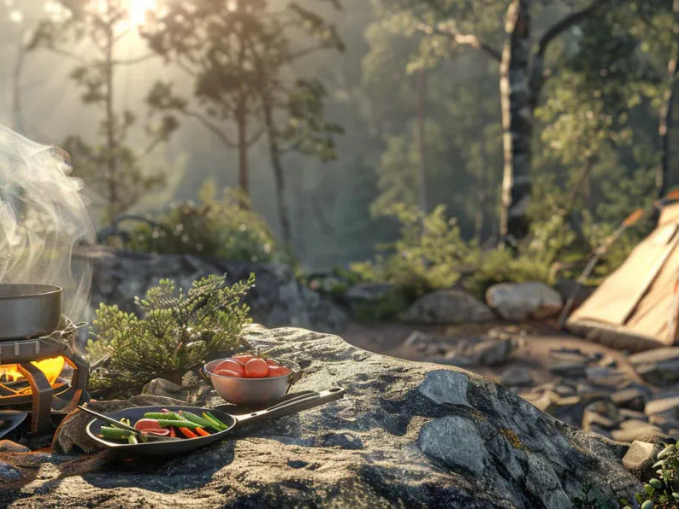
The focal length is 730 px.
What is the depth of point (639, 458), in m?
3.535
